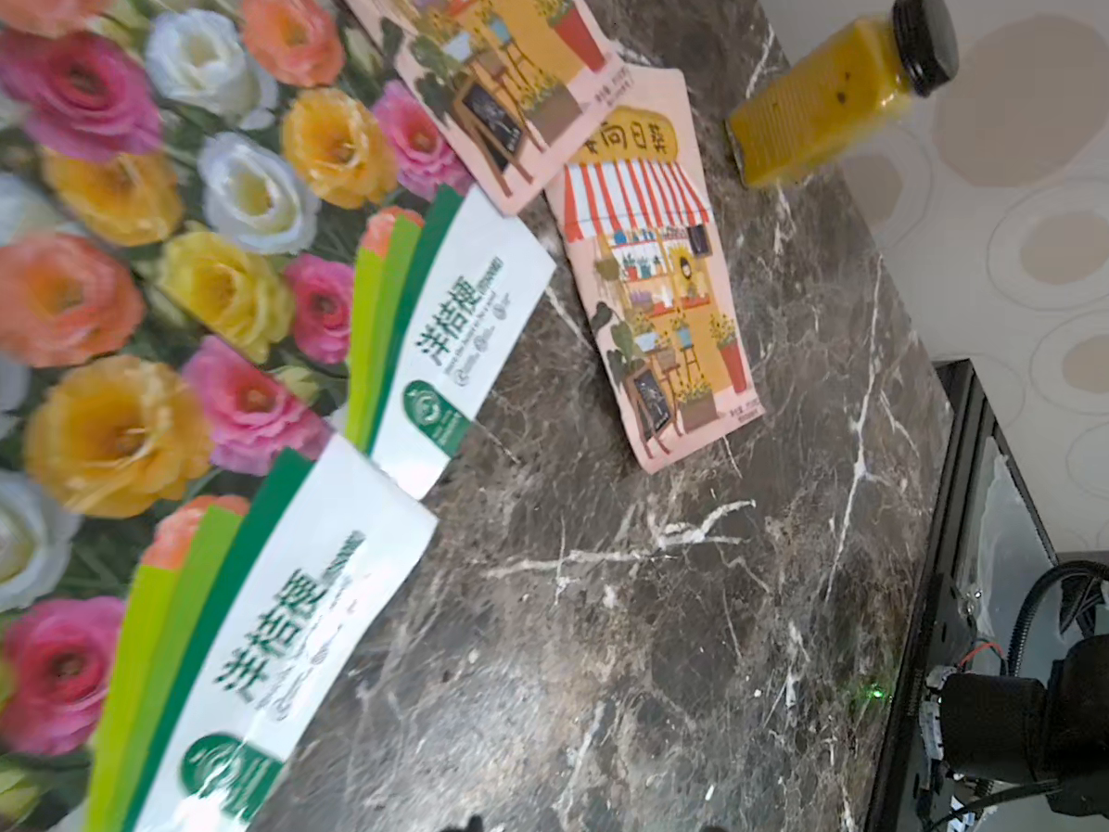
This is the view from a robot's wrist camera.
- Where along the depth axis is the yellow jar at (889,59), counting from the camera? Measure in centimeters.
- I'd say 29.7 cm.
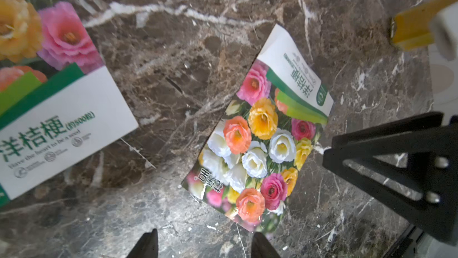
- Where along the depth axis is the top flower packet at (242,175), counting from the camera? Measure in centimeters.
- I'd say 17.8 cm.
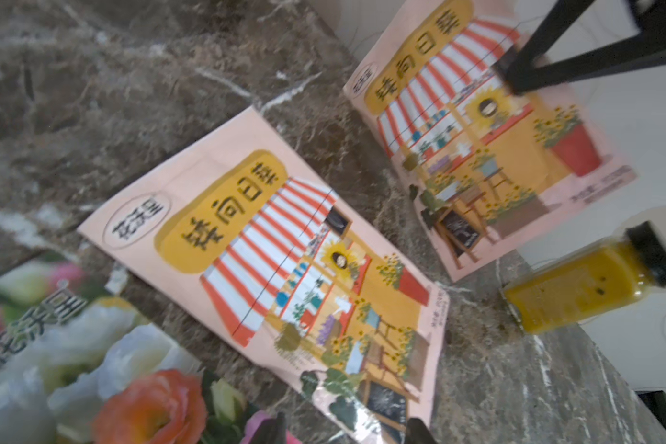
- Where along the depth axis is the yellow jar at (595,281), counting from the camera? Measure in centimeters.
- I'd say 22.7 cm.
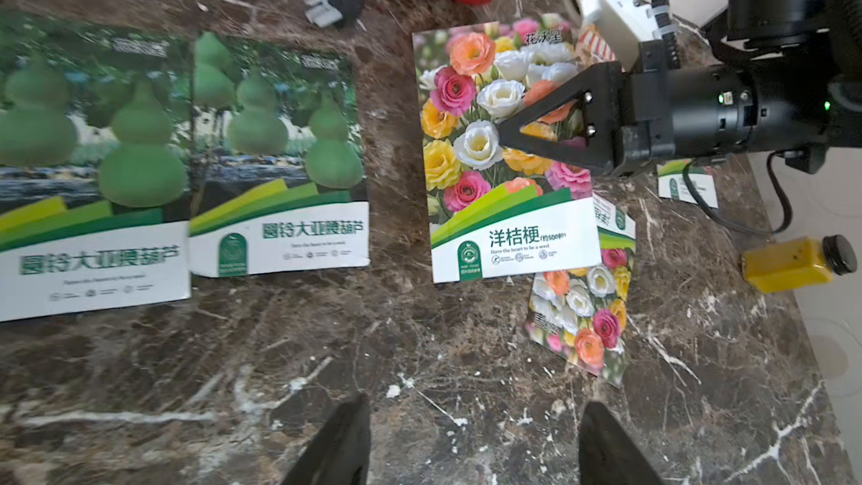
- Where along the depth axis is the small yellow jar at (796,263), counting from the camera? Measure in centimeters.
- I'd say 48.7 cm.
